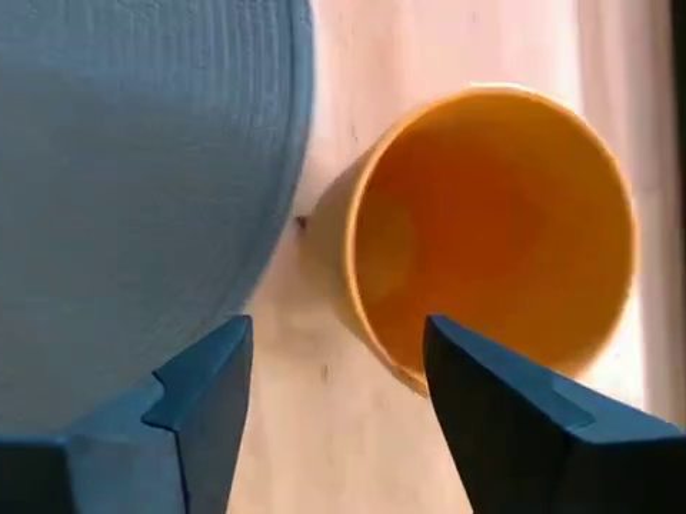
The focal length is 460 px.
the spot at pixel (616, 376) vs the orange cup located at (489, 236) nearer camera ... the orange cup located at (489, 236)
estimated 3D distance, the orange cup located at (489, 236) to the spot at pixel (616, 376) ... 14.3 cm
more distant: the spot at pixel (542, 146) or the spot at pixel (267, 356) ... the spot at pixel (267, 356)
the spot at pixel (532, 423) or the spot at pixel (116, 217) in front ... the spot at pixel (532, 423)
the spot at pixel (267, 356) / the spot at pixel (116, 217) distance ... 8.6 cm
